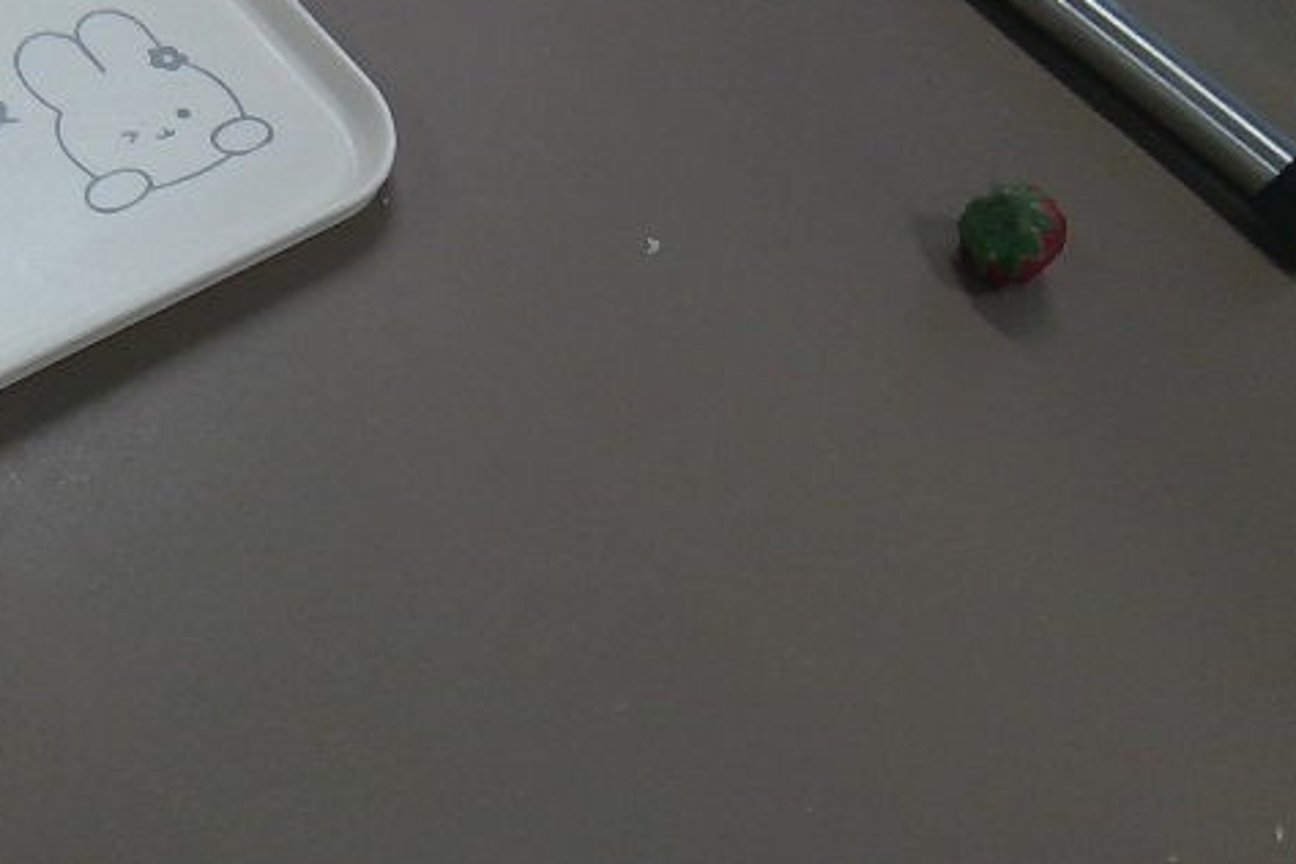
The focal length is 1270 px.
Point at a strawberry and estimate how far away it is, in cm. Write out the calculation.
Pixel: (1013, 231)
Opposite edges: (979, 201), (1045, 267)
Size in pixels = sqrt((1045 - 979)**2 + (267 - 201)**2) = 93 px
True size ~ 2.9 cm
Distance = focal length * true size / size in pixels = 1270 * 2.9 / 93 = 39.6 cm
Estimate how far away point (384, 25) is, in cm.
39.8
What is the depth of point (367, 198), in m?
0.352
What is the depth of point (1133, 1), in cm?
52.0
